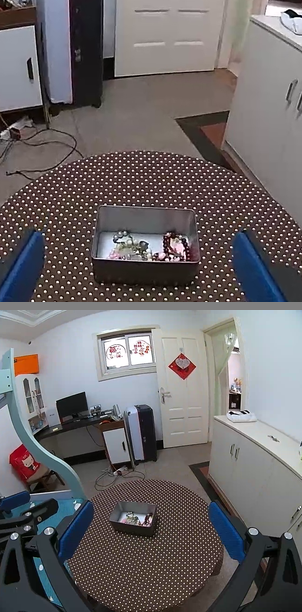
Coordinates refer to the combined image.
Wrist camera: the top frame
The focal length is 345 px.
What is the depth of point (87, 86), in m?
1.84
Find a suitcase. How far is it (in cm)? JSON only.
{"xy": [79, 39], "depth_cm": 164.7}
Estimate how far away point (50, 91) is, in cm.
177.0
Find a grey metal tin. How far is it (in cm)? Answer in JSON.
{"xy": [144, 273], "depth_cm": 42.0}
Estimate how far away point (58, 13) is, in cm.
151.9
